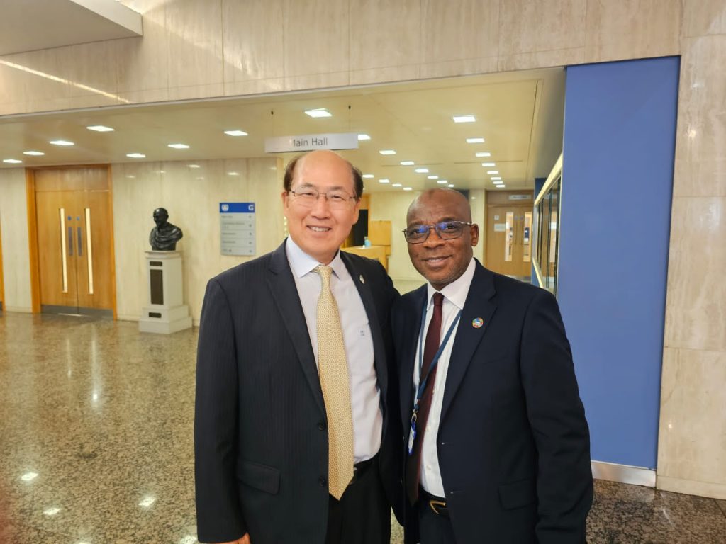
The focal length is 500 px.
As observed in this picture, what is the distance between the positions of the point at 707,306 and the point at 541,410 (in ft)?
8.68

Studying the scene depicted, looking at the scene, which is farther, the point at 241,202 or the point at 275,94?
the point at 241,202

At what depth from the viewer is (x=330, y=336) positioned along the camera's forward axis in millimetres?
1630

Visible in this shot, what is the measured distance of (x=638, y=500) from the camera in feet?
11.4

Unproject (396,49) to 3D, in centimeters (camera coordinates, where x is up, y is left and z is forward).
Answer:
(177, -27, 396)

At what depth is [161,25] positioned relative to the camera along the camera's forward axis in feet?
15.5

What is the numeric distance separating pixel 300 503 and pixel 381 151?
781cm

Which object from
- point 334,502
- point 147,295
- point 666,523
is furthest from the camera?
point 147,295

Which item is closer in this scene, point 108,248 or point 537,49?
point 537,49

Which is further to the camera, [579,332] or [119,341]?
[119,341]

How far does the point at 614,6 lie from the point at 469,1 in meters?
0.99

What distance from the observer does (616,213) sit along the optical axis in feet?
11.7

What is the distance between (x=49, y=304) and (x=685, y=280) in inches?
485

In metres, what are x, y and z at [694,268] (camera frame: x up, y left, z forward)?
(0.02, -2.28, 3.44)

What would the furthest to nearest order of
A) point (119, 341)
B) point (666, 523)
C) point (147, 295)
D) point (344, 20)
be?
point (147, 295) → point (119, 341) → point (344, 20) → point (666, 523)

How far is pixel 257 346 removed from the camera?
1.59 m

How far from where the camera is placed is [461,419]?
5.12 feet

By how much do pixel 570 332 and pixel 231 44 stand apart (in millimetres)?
3780

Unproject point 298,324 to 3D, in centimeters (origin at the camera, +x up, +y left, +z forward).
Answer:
(-17, 20, 158)

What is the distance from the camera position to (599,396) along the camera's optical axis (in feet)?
12.1

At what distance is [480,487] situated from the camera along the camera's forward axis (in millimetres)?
1560

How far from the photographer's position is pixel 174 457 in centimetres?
412

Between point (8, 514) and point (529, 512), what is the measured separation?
3.37 metres
